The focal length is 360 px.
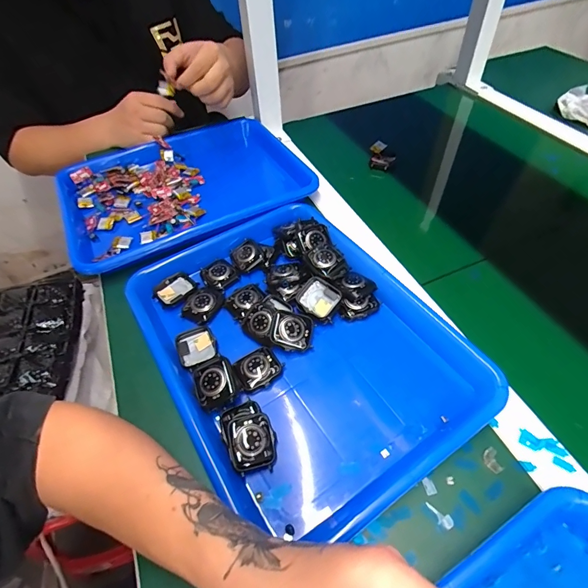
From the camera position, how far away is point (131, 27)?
659mm

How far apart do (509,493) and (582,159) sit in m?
0.536

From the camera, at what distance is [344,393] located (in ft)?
1.118

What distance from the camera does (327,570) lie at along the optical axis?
16.8 cm

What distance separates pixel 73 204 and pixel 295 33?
951mm

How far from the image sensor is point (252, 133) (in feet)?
2.073

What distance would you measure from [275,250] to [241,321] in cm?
10.7

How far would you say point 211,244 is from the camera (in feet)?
1.456

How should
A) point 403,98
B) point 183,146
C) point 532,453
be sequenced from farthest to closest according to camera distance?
point 403,98, point 183,146, point 532,453

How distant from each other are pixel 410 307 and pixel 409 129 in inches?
23.17

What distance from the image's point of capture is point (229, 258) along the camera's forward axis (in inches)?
17.57

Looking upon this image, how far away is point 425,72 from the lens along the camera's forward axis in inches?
51.76

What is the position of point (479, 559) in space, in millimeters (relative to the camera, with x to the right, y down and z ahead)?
(121, 173, 236)

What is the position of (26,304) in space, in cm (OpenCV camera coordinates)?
(-40.3, 1.6, 54.4)

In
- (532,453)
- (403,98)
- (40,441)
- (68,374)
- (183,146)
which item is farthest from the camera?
(403,98)

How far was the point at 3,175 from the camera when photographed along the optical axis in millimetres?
1084

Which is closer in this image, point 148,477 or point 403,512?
point 148,477

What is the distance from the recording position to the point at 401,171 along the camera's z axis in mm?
899

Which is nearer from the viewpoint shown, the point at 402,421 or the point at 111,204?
the point at 402,421

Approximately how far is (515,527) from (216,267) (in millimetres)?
360

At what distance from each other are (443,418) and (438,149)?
736 millimetres

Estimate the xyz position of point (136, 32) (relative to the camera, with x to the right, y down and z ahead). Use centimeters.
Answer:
(-29.5, -49.0, 67.7)

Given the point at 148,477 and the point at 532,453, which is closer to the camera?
the point at 148,477
